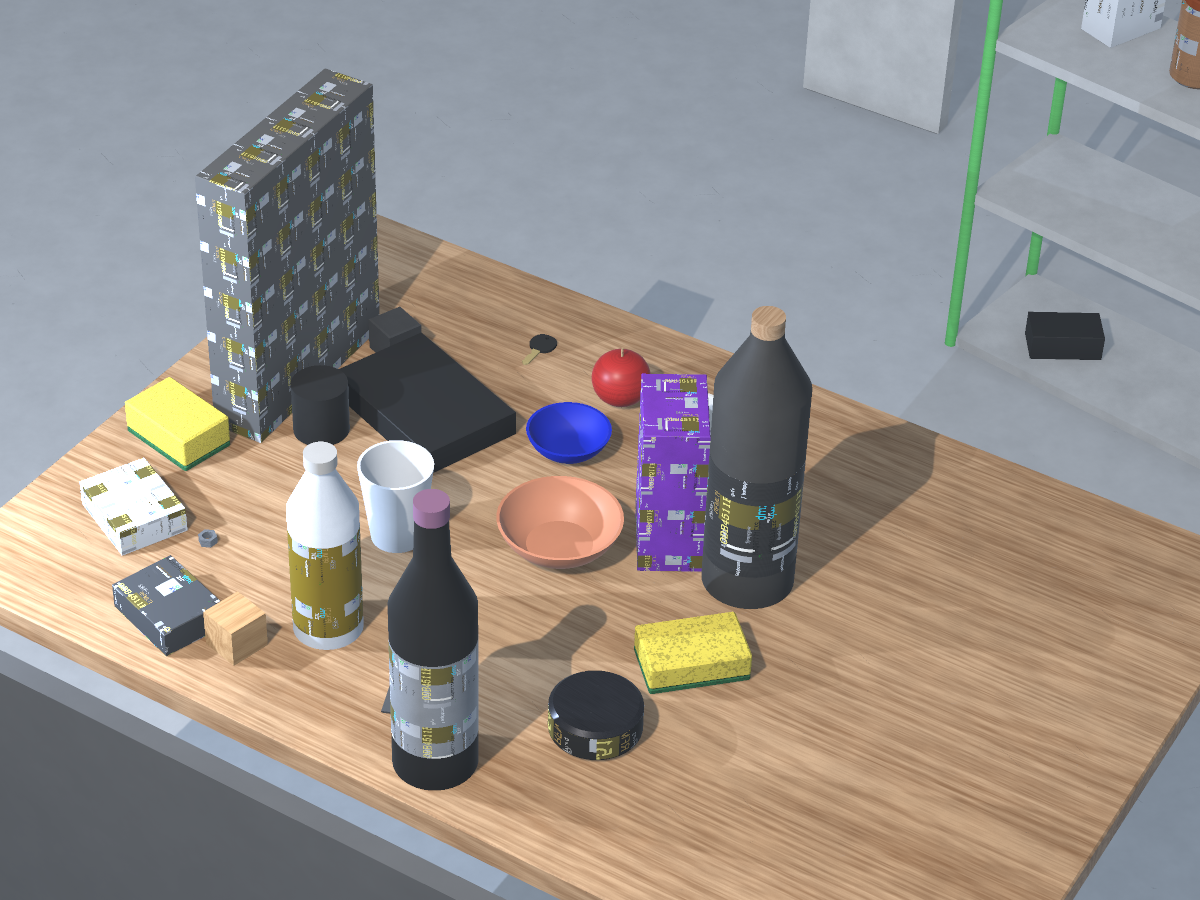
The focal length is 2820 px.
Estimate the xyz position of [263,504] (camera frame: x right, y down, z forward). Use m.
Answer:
(-0.326, 0.053, 2.732)

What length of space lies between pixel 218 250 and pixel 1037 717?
2.887 feet

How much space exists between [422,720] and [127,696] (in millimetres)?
1361

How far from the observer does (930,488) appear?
277.7cm

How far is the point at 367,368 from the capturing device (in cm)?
285.2

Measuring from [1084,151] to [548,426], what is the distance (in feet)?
5.40

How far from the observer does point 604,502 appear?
8.877ft

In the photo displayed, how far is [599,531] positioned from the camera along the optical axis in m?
2.70

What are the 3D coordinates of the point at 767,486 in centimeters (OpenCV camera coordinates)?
(15.1, 3.3, 254.0)

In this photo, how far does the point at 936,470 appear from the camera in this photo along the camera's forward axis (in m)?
2.80

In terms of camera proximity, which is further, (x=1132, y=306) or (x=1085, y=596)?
(x=1132, y=306)

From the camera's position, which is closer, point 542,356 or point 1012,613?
point 1012,613

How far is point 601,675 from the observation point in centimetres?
251.4

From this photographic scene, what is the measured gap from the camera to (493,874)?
135.95 inches

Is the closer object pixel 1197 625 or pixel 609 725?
pixel 609 725

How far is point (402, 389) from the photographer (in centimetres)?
282.7

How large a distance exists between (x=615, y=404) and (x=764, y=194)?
1802 mm

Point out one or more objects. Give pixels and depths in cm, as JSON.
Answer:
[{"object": "sponge", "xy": [692, 652], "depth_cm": 254.6}, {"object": "bottle", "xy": [756, 468], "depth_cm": 252.6}]
